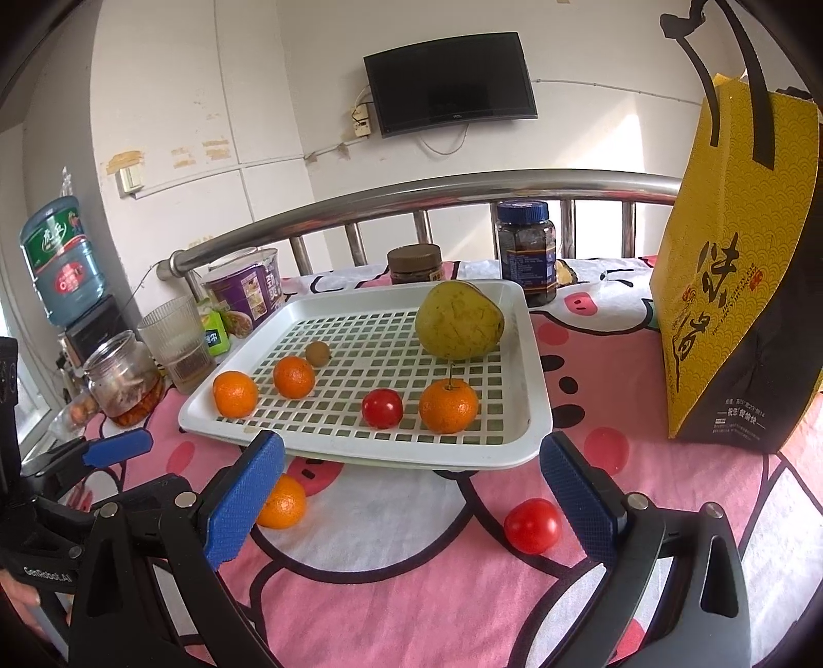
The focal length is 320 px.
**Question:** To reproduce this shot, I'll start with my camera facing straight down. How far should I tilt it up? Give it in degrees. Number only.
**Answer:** 59

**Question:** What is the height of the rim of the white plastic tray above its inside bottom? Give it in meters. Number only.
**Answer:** 0.029

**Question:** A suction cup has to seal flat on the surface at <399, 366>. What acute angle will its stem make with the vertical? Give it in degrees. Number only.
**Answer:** 2

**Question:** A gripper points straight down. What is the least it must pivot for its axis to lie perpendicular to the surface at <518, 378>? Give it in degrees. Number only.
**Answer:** 65

